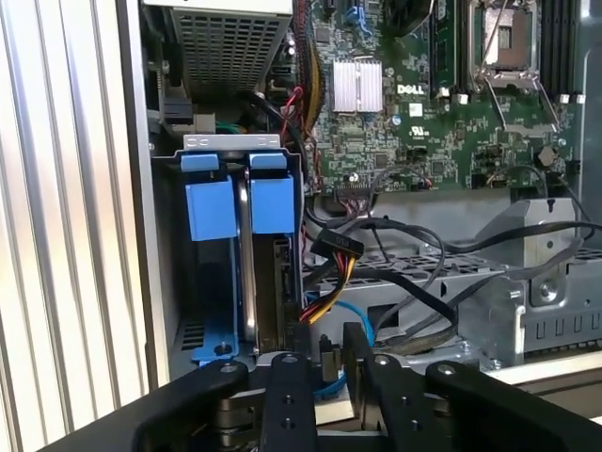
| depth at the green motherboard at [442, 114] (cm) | 34.8 |
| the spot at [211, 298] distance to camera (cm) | 31.9 |
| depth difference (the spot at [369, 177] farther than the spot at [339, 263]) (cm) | 14.9 |
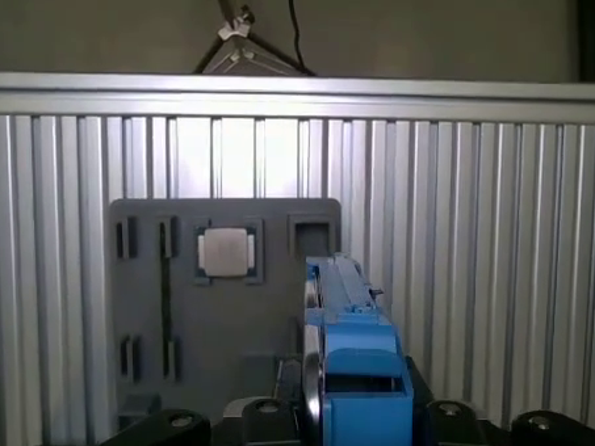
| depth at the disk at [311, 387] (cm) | 13.2 |
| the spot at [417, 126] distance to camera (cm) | 47.3 |
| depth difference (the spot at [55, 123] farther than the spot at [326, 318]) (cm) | 31.3 |
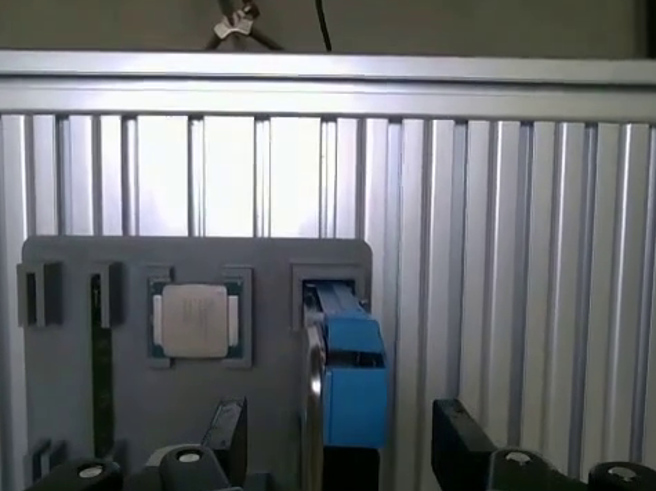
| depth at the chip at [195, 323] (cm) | 30.6 |
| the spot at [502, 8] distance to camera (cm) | 110.7 |
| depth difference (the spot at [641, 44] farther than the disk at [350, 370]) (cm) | 95.5 |
